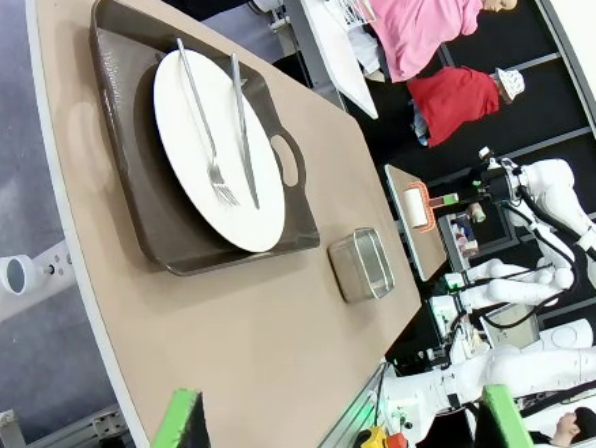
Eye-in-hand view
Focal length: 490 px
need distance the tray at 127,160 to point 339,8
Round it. 178 centimetres
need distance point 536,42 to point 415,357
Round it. 363 centimetres
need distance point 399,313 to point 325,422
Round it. 57 centimetres
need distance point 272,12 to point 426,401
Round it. 284 centimetres
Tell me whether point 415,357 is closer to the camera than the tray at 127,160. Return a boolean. False
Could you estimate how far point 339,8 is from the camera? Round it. 195 centimetres
